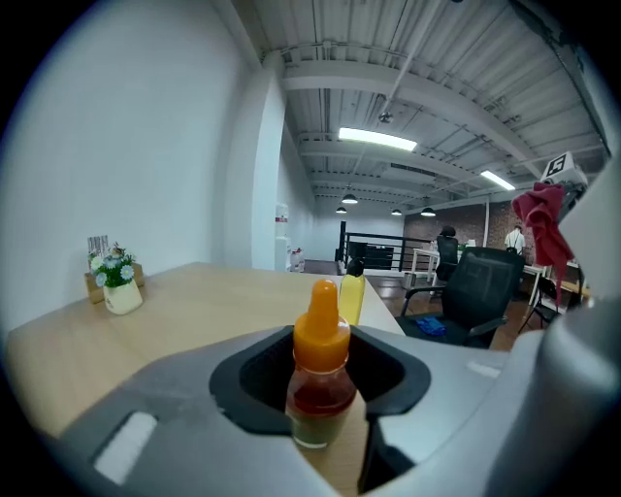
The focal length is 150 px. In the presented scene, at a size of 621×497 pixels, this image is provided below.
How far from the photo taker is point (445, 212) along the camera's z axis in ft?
12.775

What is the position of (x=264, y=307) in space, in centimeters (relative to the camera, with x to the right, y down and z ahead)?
(-13.6, 15.6, 37.9)

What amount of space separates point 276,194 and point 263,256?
2.176ft

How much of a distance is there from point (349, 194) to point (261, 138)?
11.395 feet

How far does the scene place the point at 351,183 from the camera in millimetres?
4116

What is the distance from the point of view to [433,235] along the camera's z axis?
4163mm

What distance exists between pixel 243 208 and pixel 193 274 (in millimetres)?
631

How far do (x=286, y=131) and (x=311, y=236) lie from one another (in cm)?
292.0

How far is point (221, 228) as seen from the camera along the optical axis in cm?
102.6

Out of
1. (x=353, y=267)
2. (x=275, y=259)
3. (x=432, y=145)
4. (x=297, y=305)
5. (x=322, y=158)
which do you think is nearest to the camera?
(x=353, y=267)

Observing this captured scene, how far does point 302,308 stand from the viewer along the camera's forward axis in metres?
0.392

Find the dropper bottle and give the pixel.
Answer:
(318, 375)

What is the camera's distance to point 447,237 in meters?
1.858

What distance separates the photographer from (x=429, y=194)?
3.857 m

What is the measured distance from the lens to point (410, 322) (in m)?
0.779

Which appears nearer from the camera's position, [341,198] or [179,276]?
[179,276]

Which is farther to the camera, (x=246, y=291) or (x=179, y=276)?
(x=179, y=276)

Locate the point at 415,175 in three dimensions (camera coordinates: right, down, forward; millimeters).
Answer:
(2508, -1865, 2952)
